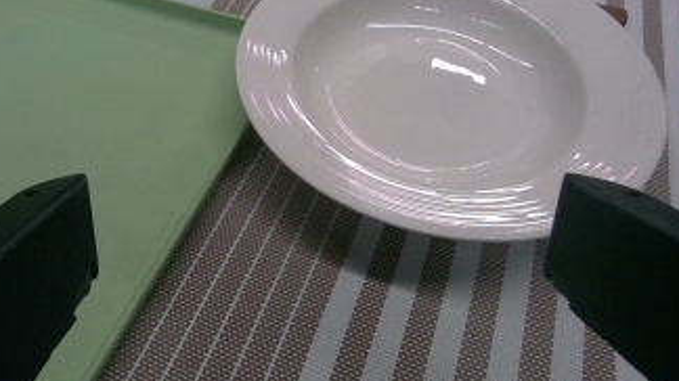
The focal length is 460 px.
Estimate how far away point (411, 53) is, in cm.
28.0
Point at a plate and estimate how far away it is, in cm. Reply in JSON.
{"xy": [451, 84], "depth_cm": 26.5}
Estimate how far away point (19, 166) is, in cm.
24.6
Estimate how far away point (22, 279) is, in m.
0.07
